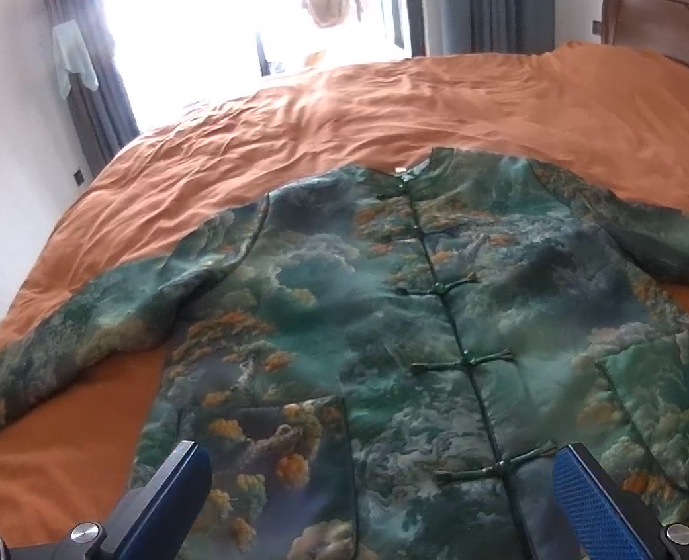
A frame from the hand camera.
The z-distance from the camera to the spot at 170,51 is 226.0 cm.
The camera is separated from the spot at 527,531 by 19.4 cm.
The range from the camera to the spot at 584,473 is 8.2 cm.
